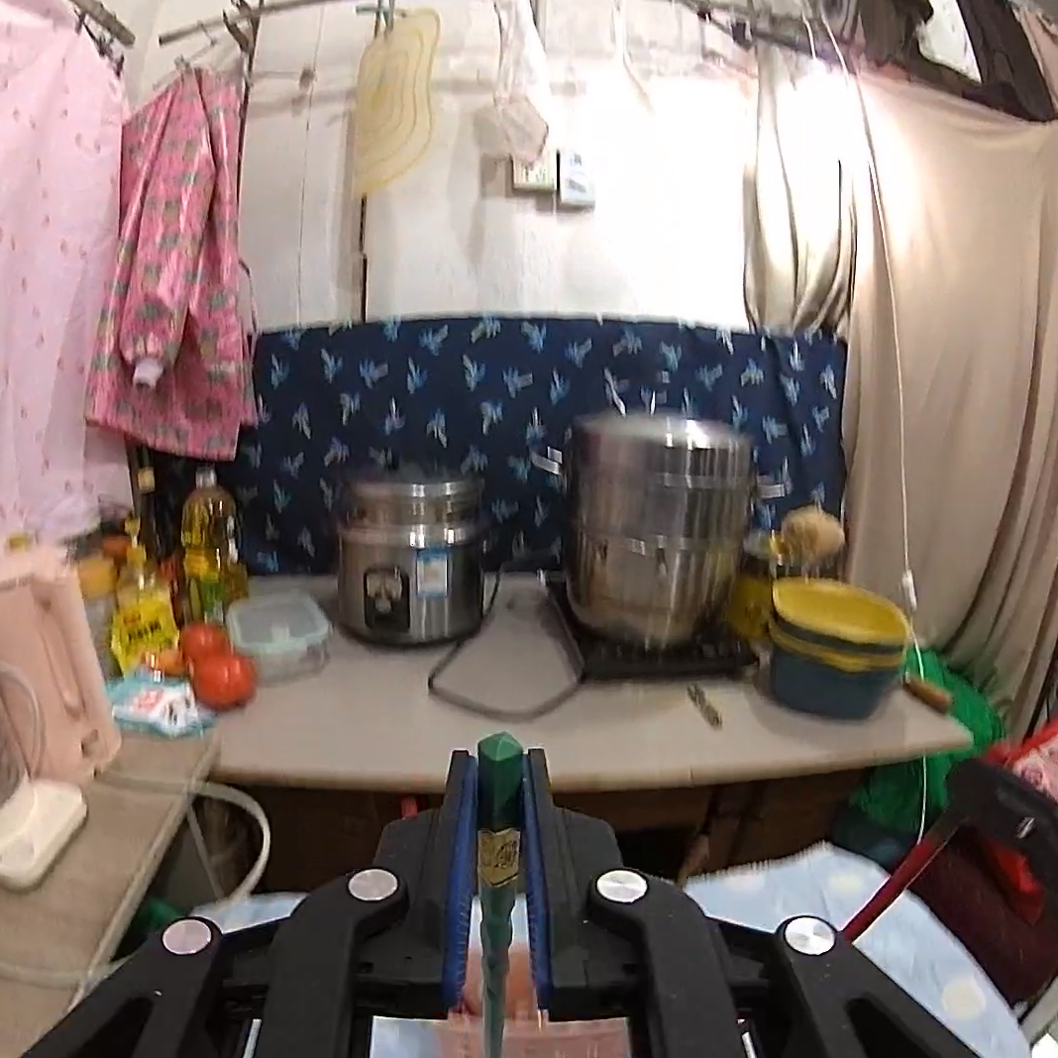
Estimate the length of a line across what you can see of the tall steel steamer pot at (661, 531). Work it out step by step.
Physical span ≈ 32.6 cm
Opposite edges: (634, 643), (650, 415)
Apparent span = √((650 − 634)² + (643 − 415)²) = 229 px
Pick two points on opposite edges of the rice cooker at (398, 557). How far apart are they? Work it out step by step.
Physical span ≈ 22.4 cm
Opposite edges: (337, 557), (480, 557)
Apparent span = 480 − 337 = 143 px
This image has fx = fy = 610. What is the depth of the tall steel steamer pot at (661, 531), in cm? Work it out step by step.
Distance from the camera = focal length × physical span ÷ apparent span = 610 × 32.6 ÷ 229 = 86.8 cm
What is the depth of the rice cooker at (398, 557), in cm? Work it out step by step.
Distance from the camera = focal length × physical span ÷ apparent span = 610 × 22.4 ÷ 143 = 95.6 cm
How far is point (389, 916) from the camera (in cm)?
7.2
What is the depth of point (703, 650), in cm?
88.4
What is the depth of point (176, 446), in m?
0.995
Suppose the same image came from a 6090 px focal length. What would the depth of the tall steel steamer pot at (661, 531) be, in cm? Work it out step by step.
Distance from the camera = focal length × physical span ÷ apparent span = 6090 × 32.6 ÷ 229 = 867.0 cm
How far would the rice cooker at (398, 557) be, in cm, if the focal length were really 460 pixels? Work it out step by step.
Distance from the camera = focal length × physical span ÷ apparent span = 460 × 22.4 ÷ 143 = 72.1 cm
